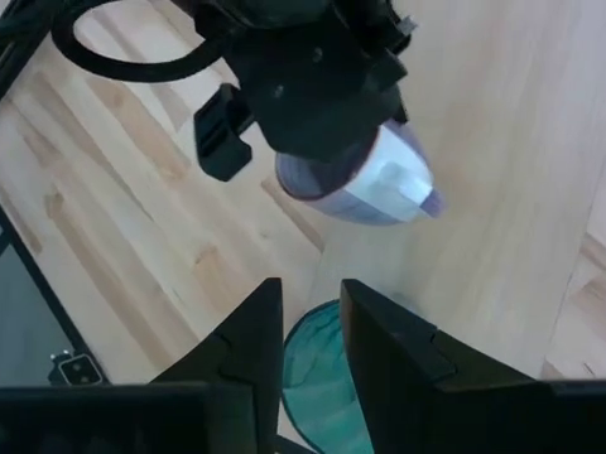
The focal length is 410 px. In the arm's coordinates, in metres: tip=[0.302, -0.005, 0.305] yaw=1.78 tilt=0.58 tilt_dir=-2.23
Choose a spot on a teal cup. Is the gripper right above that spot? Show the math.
Teal cup: at (316, 360)
Spot straight below the gripper: (415, 269)
Gap right in the image: about -0.043 m
Gap up in the image: about -0.050 m
Image right, in the arm's axes = (cos(yaw), sin(yaw)) = (cos(1.78), sin(1.78)) = (-0.208, 0.978)
Image up, in the arm's axes = (-sin(yaw), cos(yaw)) = (-0.978, -0.208)
Move = gap right * image right + gap up * image up = -0.043 * (-0.208, 0.978) + (-0.050) * (-0.978, -0.208) = (0.058, -0.032) m
New position = tip + move = (0.302, -0.005) + (0.058, -0.032) = (0.360, -0.037) m
Length of the move = sqrt(0.058^2 + (-0.032)^2) = 0.066 m
Lined up (within 0.02 m)? 0.066 >= 0.02, so no
